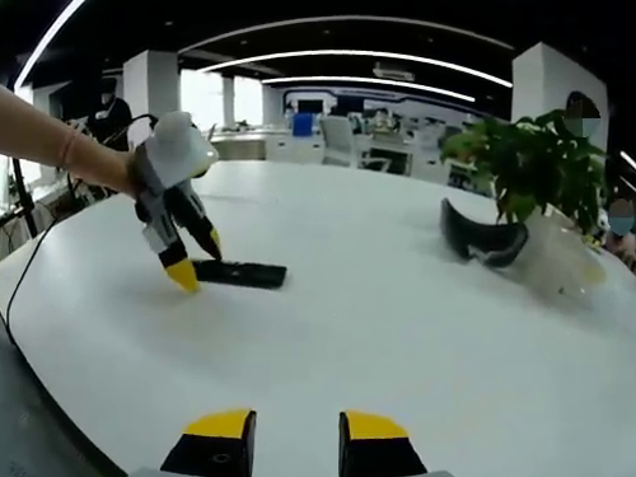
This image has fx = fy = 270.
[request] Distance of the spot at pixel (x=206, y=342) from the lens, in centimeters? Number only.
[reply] 22.8
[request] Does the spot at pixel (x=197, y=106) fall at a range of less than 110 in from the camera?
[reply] no
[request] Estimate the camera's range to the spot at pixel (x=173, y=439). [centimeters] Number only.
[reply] 13.3
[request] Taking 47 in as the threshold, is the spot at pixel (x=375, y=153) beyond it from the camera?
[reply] yes
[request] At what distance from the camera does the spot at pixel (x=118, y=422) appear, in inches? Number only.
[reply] 5.1
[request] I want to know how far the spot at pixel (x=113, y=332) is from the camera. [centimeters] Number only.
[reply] 21.9
